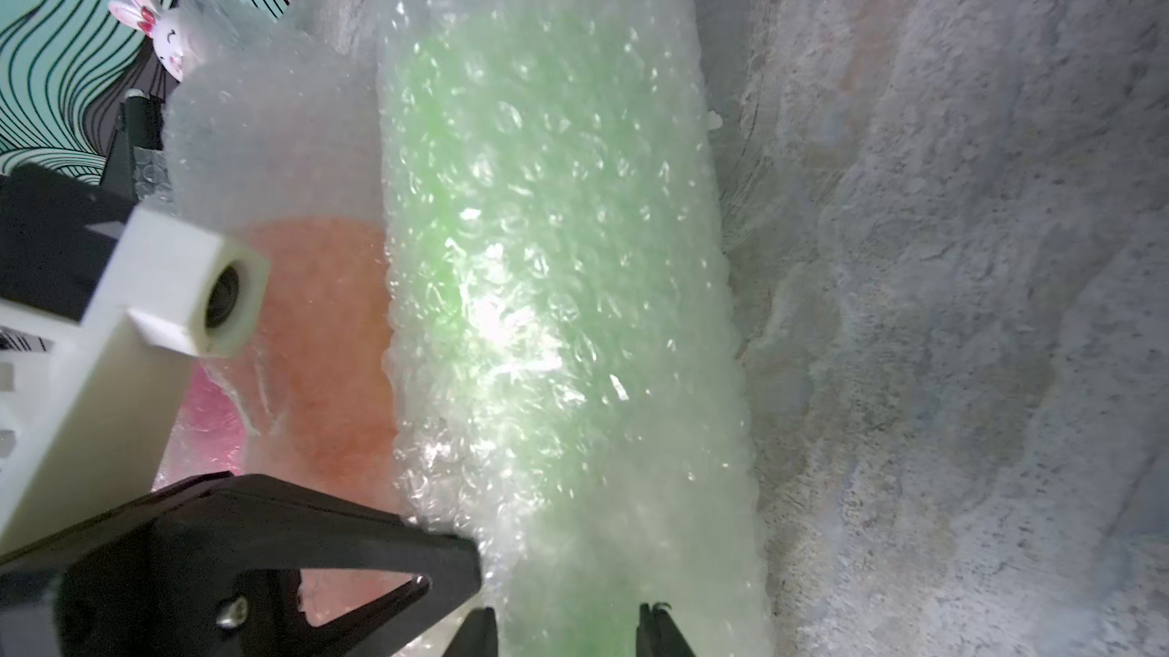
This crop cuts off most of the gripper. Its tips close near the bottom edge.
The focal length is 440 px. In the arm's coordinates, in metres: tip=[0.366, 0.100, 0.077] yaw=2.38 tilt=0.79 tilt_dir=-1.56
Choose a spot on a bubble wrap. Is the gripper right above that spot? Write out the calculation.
Bubble wrap: pixel (574, 441)
Going straight down, the gripper lands at: (587, 614)
Gap right in the picture ~ -0.001 m
Gap up in the picture ~ 0.038 m
Picture right, in the arm's axes = (cos(yaw), sin(yaw)) = (cos(2.38), sin(2.38)) = (-0.724, 0.690)
Picture up, in the arm's axes = (-sin(yaw), cos(yaw)) = (-0.690, -0.724)
Move = gap right * picture right + gap up * picture up = -0.001 * (-0.724, 0.690) + 0.038 * (-0.690, -0.724) = (-0.025, -0.028) m
New position = tip + move = (0.366, 0.100) + (-0.025, -0.028) = (0.341, 0.072) m
Length of the move = sqrt((-0.025)**2 + (-0.028)**2) = 0.038 m
Lined up (within 0.02 m)? 0.038 >= 0.02, so no
